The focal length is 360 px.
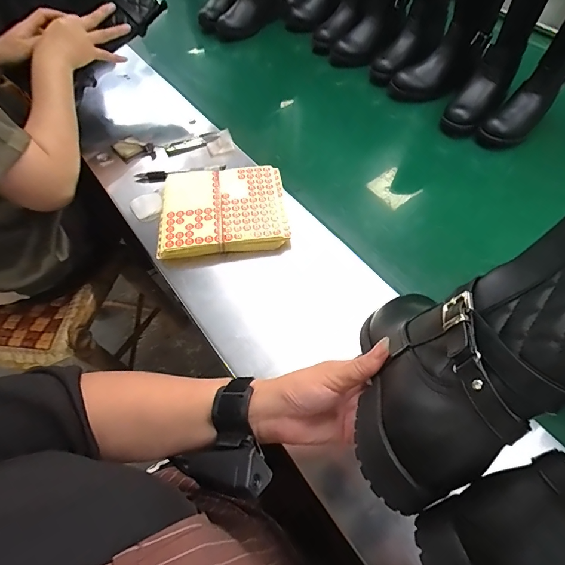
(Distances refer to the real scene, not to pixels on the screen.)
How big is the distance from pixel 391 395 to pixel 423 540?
0.281 feet

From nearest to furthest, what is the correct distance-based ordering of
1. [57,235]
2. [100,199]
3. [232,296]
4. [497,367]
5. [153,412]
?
[497,367] < [153,412] < [232,296] < [57,235] < [100,199]

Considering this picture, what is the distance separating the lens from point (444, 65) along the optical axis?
0.756 m

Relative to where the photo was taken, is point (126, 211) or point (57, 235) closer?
point (126, 211)

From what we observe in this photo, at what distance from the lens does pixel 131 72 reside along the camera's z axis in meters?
2.374

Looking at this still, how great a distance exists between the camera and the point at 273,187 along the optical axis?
58.4 centimetres

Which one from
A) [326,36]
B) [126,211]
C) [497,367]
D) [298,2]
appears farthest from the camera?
[298,2]

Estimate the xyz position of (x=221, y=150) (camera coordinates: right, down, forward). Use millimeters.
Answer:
(-113, -243, 671)

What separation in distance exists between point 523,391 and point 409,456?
0.076m

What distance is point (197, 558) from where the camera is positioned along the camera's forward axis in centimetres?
21.5

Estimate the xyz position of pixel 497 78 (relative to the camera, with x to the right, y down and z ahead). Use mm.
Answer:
(409, -388, 692)

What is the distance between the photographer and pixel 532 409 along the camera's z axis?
0.195 m

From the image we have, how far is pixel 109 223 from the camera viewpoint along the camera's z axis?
2.579 feet

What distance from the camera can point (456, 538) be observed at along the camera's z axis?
0.209m

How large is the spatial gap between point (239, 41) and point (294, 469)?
1075 millimetres

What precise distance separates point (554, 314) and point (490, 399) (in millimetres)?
59

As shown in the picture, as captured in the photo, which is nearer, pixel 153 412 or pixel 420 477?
pixel 420 477

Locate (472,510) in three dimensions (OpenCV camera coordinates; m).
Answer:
(0.109, 0.131, 0.208)

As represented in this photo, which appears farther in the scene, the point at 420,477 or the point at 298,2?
the point at 298,2

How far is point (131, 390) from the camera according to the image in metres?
0.347

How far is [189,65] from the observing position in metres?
1.031

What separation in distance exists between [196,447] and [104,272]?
0.635 meters

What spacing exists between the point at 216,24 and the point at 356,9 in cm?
35.3
